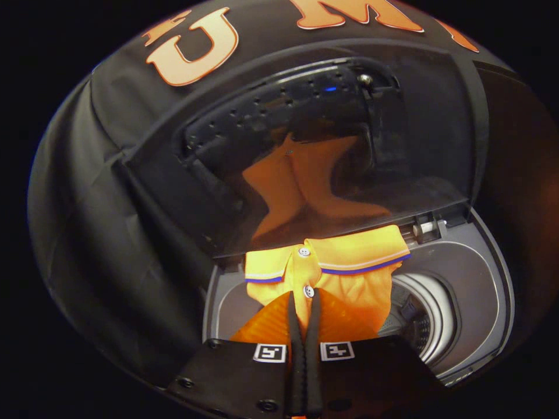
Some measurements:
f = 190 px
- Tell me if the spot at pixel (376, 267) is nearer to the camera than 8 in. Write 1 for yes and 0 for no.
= 1
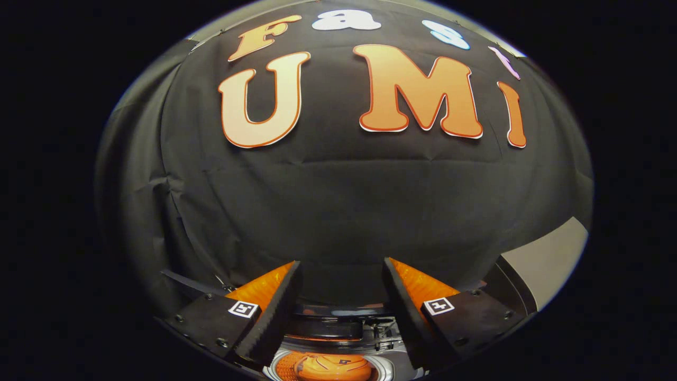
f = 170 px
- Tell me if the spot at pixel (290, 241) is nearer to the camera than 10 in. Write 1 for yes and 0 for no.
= 0
